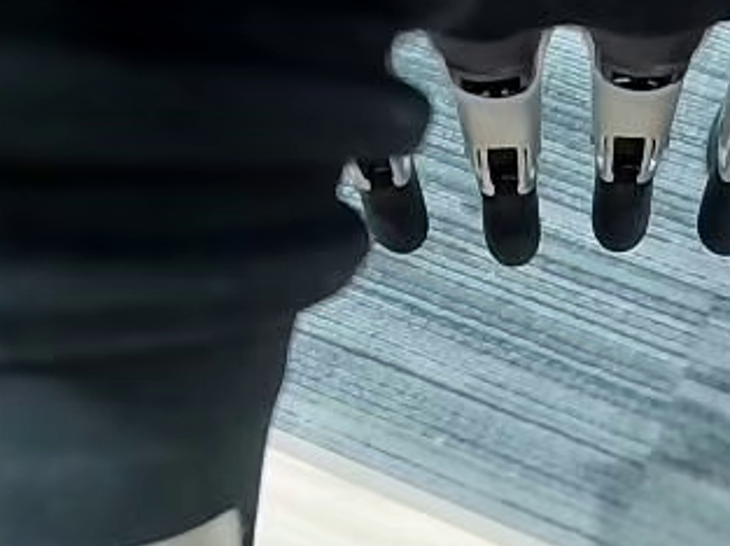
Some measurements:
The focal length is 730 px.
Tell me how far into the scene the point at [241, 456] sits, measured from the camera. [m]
0.081 metres

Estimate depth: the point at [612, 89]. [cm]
14.3 centimetres

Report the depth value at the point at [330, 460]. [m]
0.546 metres

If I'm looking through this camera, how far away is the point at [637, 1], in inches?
3.5 inches

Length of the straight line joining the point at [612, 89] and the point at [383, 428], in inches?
17.6 inches

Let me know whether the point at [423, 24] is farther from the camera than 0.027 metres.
Yes

